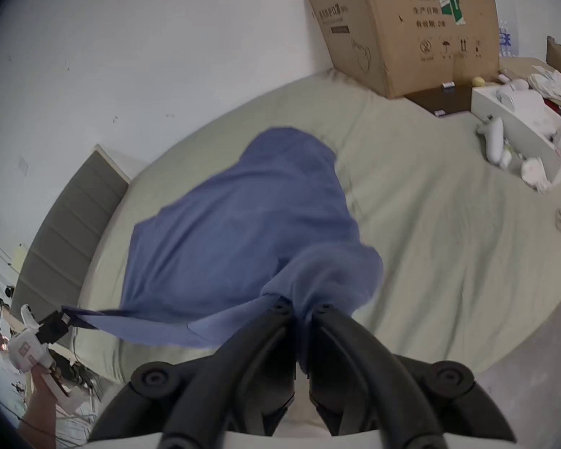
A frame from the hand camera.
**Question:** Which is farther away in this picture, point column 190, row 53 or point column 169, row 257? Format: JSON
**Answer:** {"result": "point column 190, row 53"}

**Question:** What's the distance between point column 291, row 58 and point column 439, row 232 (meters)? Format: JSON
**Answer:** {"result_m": 1.036}

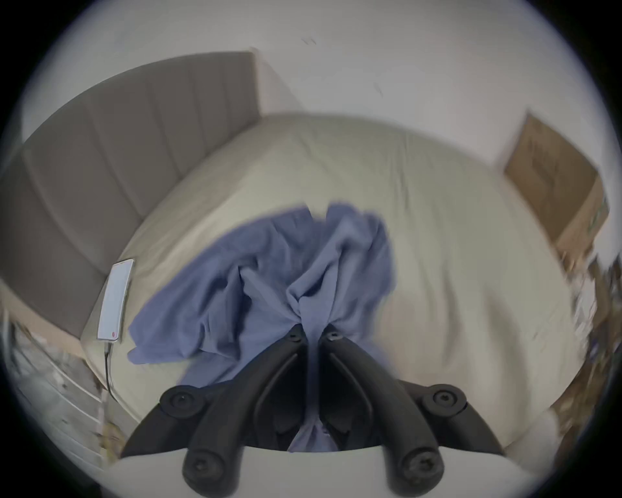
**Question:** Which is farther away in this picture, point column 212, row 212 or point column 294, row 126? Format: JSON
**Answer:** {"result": "point column 294, row 126"}

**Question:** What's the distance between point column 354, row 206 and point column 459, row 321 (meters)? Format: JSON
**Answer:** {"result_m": 0.266}

